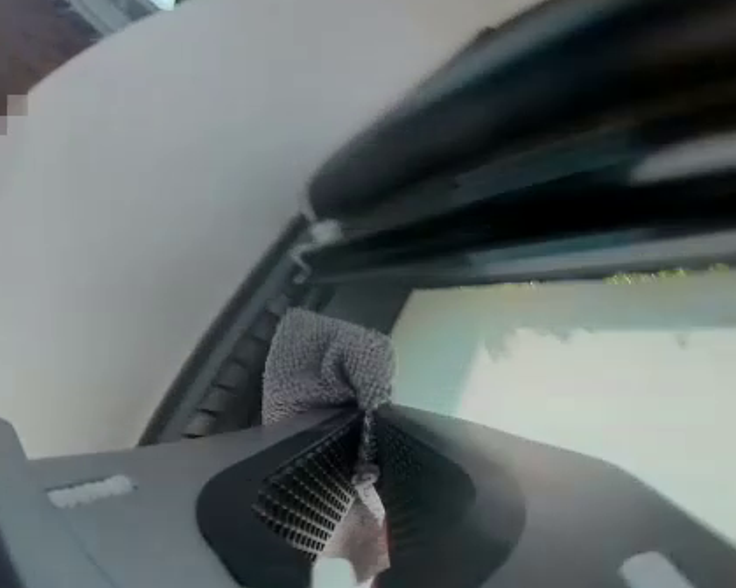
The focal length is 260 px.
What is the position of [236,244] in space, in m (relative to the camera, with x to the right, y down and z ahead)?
(-0.114, -0.042, 0.213)

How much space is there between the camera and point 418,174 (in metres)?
0.103

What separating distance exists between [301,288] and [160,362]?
0.141m

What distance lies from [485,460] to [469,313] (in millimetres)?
97

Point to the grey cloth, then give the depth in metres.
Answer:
(327, 360), 0.107 metres

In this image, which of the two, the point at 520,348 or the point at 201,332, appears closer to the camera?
the point at 520,348

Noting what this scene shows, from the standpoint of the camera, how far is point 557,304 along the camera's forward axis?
4.43 inches

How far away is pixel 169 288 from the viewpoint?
0.607 ft

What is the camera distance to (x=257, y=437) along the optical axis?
0.249 ft

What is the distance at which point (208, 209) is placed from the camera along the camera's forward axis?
0.654 feet

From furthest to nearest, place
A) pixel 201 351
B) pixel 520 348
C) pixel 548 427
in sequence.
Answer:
pixel 201 351
pixel 520 348
pixel 548 427

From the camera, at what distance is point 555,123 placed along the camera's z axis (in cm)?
6.1

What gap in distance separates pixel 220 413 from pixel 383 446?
8.6 centimetres

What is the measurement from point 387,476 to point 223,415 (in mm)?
87

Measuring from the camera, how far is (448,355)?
0.145 meters

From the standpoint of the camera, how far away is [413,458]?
8.2 cm

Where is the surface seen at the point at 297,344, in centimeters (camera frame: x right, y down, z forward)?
(-3.0, 2.2, 11.2)

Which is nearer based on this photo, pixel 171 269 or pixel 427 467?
pixel 427 467
